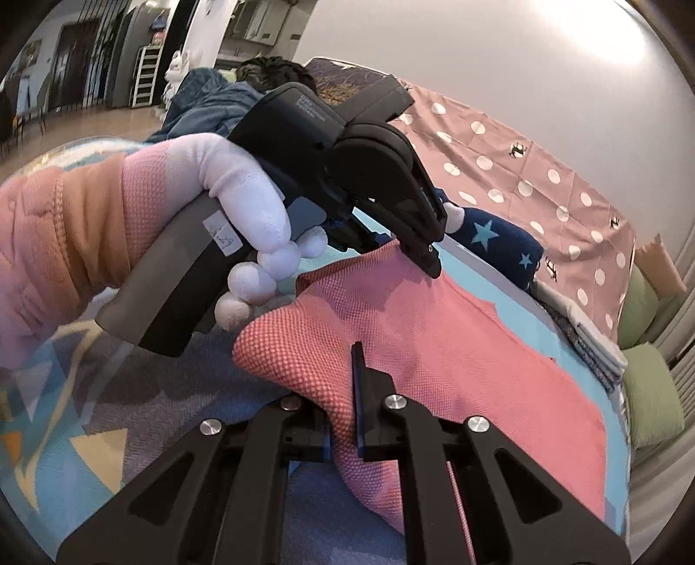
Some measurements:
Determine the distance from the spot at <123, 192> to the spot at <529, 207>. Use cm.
115.9cm.
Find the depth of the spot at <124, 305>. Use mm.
74mm.
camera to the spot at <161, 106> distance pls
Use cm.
224.4cm.
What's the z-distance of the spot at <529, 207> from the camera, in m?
0.845m.
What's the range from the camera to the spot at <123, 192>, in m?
0.071m.
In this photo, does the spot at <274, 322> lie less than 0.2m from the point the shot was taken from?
Yes.
